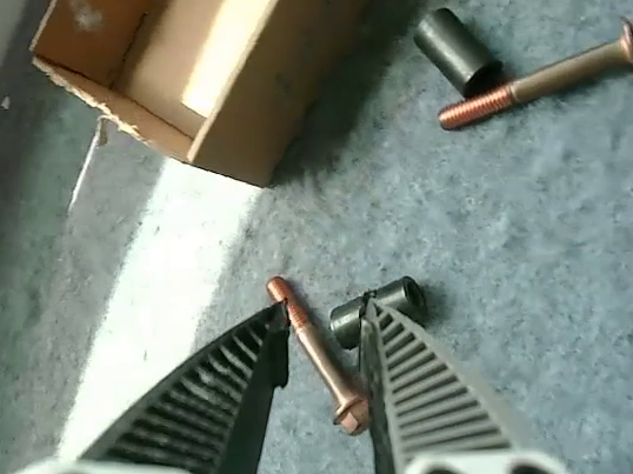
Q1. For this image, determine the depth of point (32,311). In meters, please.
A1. Around 0.348 m.

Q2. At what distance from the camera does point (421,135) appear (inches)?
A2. 8.5 in, roughly.

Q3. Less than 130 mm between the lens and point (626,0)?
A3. no

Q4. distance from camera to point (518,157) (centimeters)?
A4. Somewhere near 19.5 cm.

